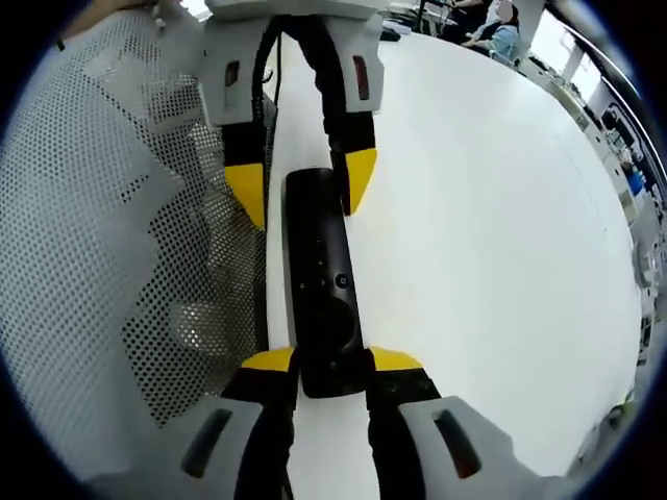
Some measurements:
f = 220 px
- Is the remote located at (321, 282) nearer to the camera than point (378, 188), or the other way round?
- The remote located at (321, 282) is nearer.
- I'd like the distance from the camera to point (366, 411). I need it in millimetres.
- 113 millimetres.
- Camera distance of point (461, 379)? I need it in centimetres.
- It's roughly 11.7 centimetres from the lens.
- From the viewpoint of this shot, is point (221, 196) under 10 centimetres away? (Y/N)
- N.
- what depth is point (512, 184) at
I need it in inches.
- Roughly 6.8 inches from the viewpoint.
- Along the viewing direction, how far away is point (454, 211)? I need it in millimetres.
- Looks like 160 millimetres.
